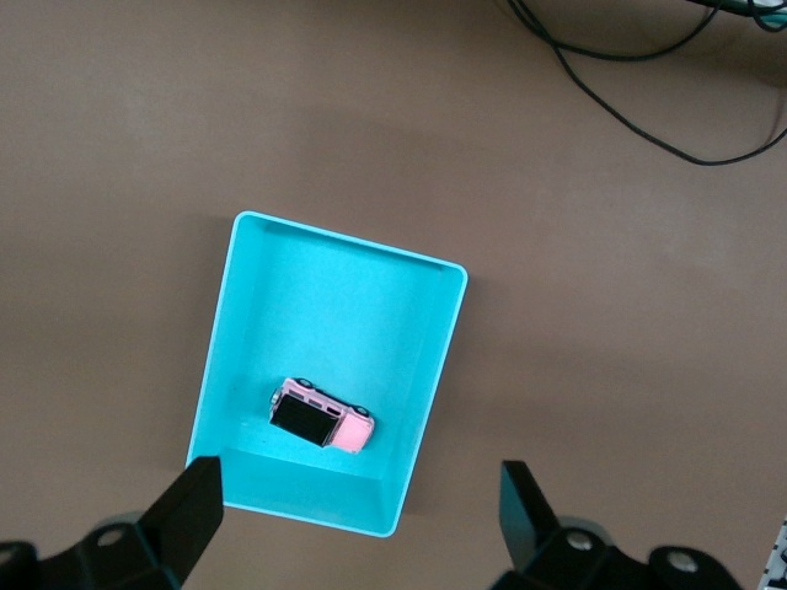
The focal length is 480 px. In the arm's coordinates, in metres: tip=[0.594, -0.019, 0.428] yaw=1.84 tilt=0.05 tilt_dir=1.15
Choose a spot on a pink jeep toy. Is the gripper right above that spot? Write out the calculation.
Pink jeep toy: pixel (304, 411)
Spot straight below the gripper: (372, 295)
Error right in the image ≈ -0.081 m
Error up in the image ≈ -0.127 m
Image right, in the arm's axes = (cos(yaw), sin(yaw)) = (cos(1.84), sin(1.84)) = (-0.266, 0.964)
Image up, in the arm's axes = (-sin(yaw), cos(yaw)) = (-0.964, -0.266)
Move = error right × image right + error up × image up = -0.081 × (-0.266, 0.964) + (-0.127) × (-0.964, -0.266) = (0.144, -0.044) m
New position = tip + move = (0.594, -0.019) + (0.144, -0.044) = (0.738, -0.063) m
Length of the move = √(0.144² + (-0.044)²) = 0.151 m
Lined up (within 0.02 m)? 0.151 ≥ 0.02, so no
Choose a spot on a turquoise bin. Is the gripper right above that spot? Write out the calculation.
Turquoise bin: pixel (342, 312)
Spot straight below the gripper: (372, 295)
Error right in the image ≈ -0.037 m
Error up in the image ≈ -0.021 m
Image right, in the arm's axes = (cos(yaw), sin(yaw)) = (cos(1.84), sin(1.84)) = (-0.266, 0.964)
Image up, in the arm's axes = (-sin(yaw), cos(yaw)) = (-0.964, -0.266)
Move = error right × image right + error up × image up = -0.037 × (-0.266, 0.964) + (-0.021) × (-0.964, -0.266) = (0.030, -0.030) m
New position = tip + move = (0.594, -0.019) + (0.030, -0.030) = (0.624, -0.049) m
Length of the move = √(0.030² + (-0.030)²) = 0.042 m
Lined up (within 0.02 m)? 0.042 ≥ 0.02, so no
